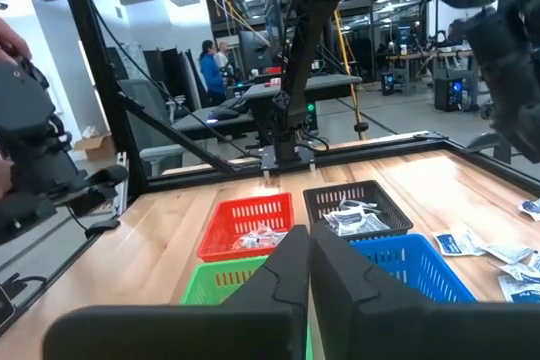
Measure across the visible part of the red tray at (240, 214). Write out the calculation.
True size: about 12.5 cm
Opposite edges: (205, 233), (293, 221)
Size in the image = sqrt((293 - 205)^2 + (233 - 221)^2) = 89 px
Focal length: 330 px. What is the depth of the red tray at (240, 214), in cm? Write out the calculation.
Depth = focal length * true size / size in the image = 330 * 12.5 / 89 = 46.3 cm
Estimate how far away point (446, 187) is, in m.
0.56
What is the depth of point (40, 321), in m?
0.38
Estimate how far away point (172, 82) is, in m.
4.57
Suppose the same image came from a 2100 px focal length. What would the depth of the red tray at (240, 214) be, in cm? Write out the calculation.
Depth = focal length * true size / size in the image = 2100 * 12.5 / 89 = 294.9 cm
